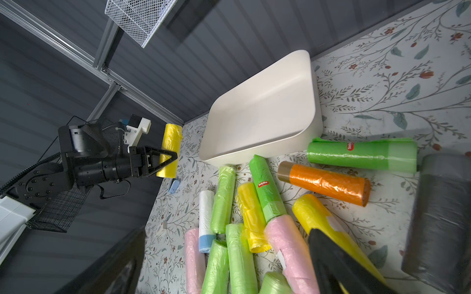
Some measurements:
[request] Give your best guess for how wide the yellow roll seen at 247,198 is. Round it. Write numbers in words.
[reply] Four centimetres.
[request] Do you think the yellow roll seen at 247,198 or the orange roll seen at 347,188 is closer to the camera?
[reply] The orange roll.
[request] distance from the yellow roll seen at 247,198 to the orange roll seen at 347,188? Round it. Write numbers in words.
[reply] Nineteen centimetres.
